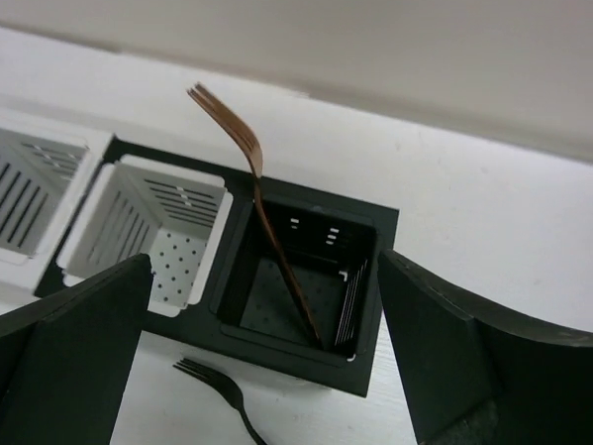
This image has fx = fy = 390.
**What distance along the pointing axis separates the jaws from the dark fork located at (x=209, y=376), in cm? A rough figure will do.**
2 centimetres.

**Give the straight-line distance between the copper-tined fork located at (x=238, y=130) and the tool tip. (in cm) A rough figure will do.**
11 centimetres.

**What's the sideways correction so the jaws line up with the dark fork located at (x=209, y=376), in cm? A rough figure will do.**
5 centimetres left.

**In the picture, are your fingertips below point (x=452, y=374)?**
No.

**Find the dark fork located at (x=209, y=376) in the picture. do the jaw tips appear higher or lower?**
Higher.

